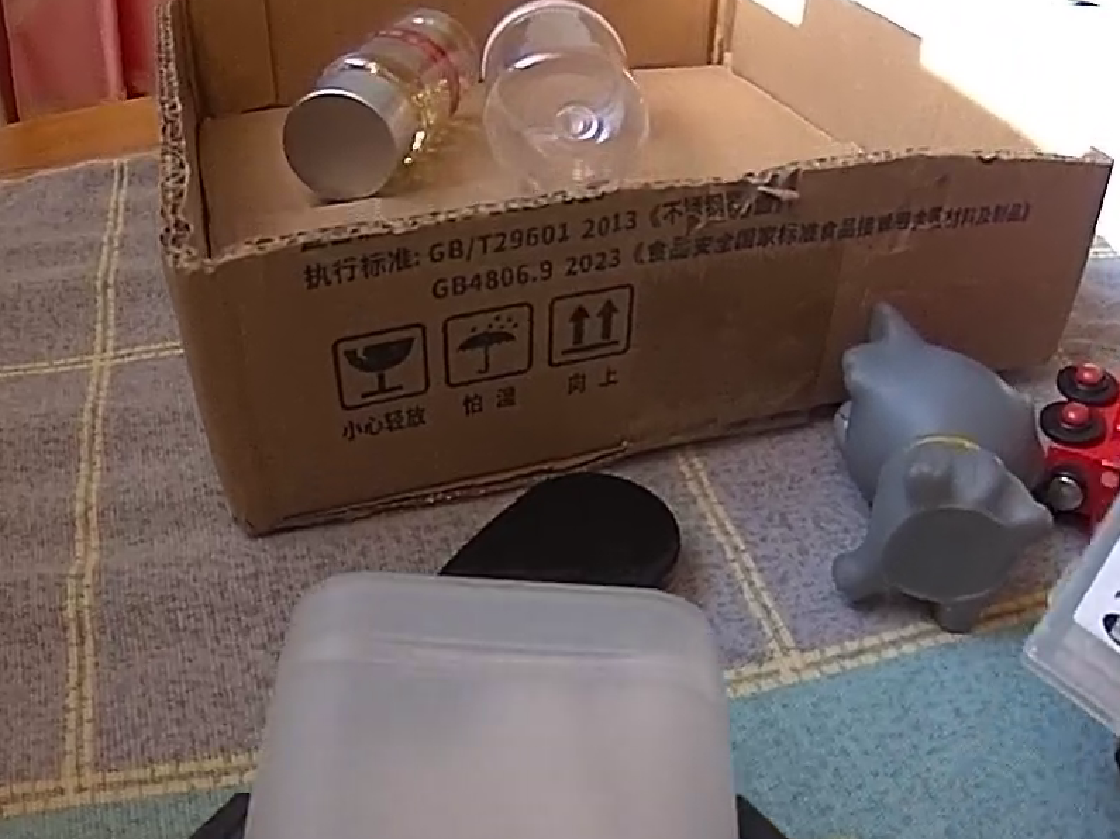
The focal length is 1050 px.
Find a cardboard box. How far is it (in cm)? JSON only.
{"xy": [645, 324], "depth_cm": 23.8}
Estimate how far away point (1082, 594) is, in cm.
16.5
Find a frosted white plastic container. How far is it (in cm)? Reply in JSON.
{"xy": [489, 819], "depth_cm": 11.5}
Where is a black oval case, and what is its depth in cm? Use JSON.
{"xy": [576, 530], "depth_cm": 23.7}
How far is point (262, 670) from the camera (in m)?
0.226
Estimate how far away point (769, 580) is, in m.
0.244
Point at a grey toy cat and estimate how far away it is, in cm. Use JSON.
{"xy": [927, 480], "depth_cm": 20.8}
